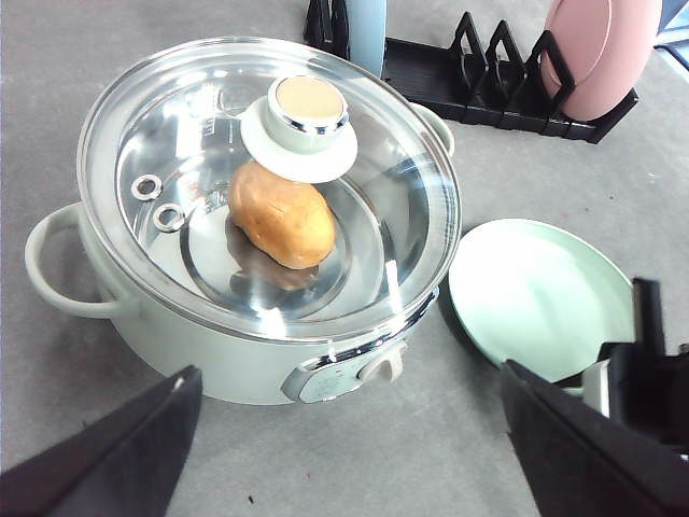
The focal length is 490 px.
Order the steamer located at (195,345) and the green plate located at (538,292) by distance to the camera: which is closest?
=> the steamer
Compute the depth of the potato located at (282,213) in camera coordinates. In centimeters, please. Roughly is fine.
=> 35 centimeters
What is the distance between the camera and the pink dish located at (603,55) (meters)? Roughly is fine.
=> 0.55 meters
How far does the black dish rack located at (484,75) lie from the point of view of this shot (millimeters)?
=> 577 millimeters
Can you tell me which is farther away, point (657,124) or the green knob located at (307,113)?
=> point (657,124)
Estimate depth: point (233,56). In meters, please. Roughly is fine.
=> 0.36 meters
